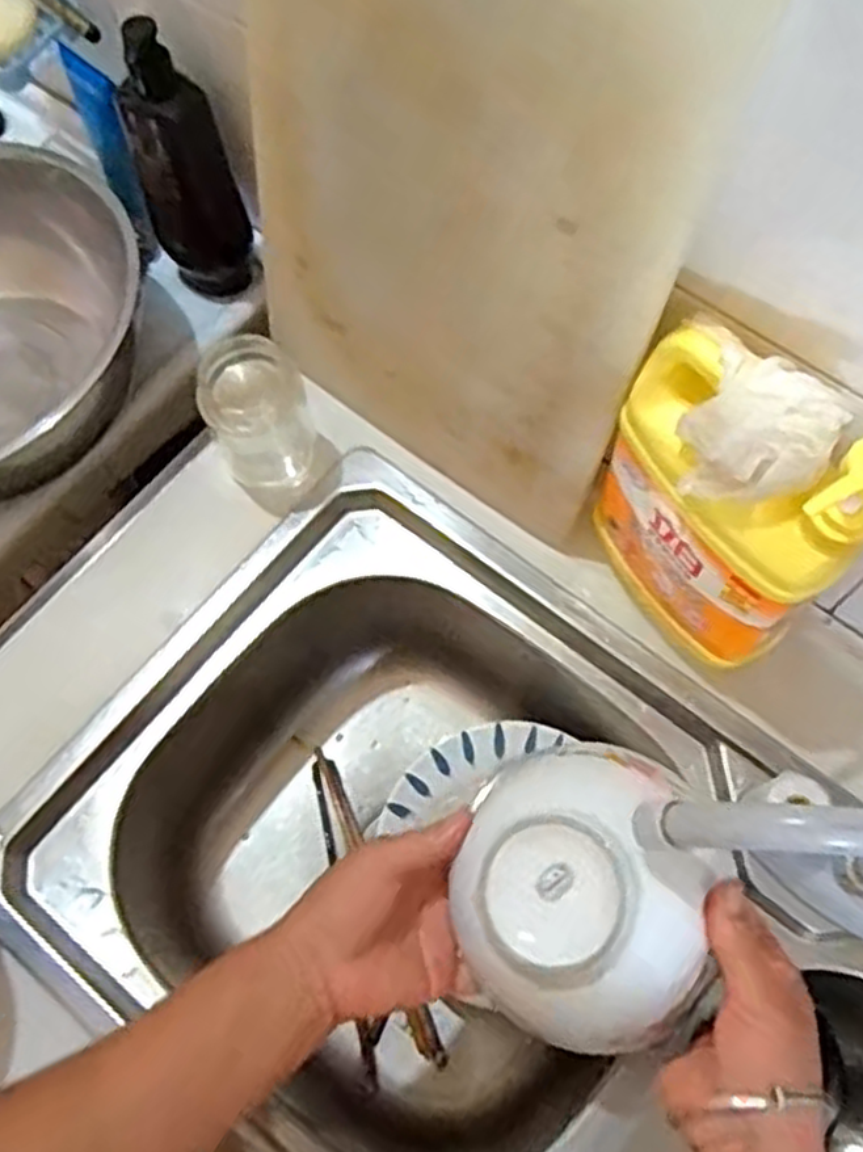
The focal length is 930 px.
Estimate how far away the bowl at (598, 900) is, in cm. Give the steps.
Endpoints: (580, 744), (580, 1054)
True size ≈ 14.4 cm
Size in the image = 1054 - 744 = 310 px
Distance from the camera = focal length × true size / size in the image = 930 × 14.4 / 310 = 43.2 cm
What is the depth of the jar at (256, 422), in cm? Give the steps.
Endpoints: (237, 334), (276, 490)
True size ≈ 11.5 cm
Size in the image = √((276 - 237)² + (490 - 334)²) = 161 px
Distance from the camera = focal length × true size / size in the image = 930 × 11.5 / 161 = 66.4 cm
